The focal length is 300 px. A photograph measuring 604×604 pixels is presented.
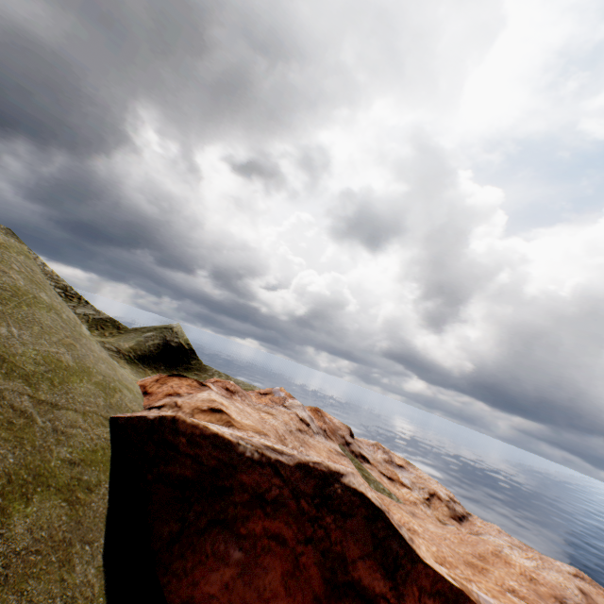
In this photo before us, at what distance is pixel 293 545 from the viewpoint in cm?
1079

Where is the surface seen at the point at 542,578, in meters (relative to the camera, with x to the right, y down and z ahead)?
(17.26, 19.91, 21.70)

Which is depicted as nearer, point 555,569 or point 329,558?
point 329,558

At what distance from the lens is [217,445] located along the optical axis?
466 inches

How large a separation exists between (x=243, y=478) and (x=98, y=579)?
4.71m

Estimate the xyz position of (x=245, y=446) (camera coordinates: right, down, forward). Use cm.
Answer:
(-227, 586, 1221)

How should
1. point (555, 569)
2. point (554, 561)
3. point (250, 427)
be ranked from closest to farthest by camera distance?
point (250, 427)
point (555, 569)
point (554, 561)

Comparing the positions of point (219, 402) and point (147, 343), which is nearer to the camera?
point (219, 402)

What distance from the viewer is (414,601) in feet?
34.6

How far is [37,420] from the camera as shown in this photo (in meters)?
9.17

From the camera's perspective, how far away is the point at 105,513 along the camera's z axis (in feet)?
30.6

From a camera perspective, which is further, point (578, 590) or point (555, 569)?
point (555, 569)

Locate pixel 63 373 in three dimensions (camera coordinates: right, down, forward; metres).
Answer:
(-8.75, 2.62, 11.09)

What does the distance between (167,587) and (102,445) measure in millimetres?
4948

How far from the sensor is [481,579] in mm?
13844

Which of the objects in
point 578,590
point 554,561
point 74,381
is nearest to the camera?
point 74,381

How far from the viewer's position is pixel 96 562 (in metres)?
8.36

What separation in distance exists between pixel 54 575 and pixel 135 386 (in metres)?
9.63

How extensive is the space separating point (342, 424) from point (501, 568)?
49.6 ft

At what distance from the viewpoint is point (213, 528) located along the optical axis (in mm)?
10547

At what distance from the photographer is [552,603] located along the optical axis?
749 inches

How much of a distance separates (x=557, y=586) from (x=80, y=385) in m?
33.3

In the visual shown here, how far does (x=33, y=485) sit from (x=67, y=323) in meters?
7.45
